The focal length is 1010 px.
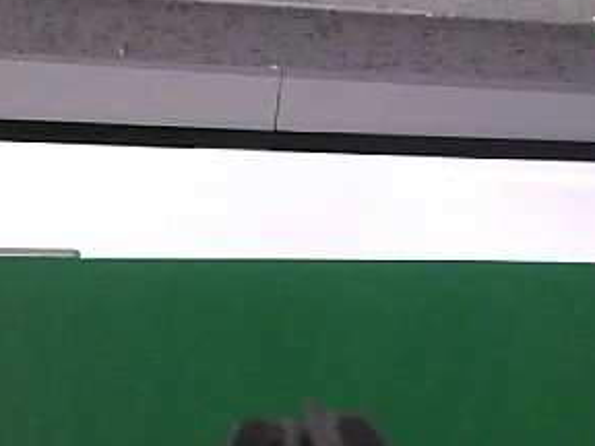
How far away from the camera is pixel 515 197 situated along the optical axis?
593 millimetres

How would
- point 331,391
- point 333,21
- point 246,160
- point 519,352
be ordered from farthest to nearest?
point 246,160 > point 333,21 > point 519,352 > point 331,391

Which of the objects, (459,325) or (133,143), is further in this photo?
(133,143)

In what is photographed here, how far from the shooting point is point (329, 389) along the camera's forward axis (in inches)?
14.37

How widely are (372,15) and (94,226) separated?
18.6 cm

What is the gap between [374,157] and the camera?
610 millimetres

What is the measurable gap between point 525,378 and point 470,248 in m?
0.178

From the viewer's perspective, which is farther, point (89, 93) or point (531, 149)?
point (531, 149)

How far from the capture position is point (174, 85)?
576mm

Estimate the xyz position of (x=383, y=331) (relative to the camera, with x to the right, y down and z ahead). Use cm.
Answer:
(3.3, 4.2, 39.1)

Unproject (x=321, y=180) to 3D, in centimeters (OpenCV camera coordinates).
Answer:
(1.4, -2.4, 58.5)

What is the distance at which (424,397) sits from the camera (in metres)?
0.366

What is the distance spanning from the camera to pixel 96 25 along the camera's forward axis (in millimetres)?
540

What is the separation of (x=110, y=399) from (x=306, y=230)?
0.218 meters

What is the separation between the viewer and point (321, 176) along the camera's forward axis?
1.931 feet

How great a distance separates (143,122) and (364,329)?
25.4 cm

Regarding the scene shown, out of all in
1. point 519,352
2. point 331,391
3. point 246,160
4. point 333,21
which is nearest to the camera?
point 331,391

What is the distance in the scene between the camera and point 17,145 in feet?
1.899

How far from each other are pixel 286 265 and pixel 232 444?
30.6cm

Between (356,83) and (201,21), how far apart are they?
9.9 cm

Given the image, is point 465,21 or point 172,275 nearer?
point 172,275

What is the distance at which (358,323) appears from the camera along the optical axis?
15.48 inches

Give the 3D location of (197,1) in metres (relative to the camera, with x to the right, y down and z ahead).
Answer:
(-0.053, -0.116, 0.535)
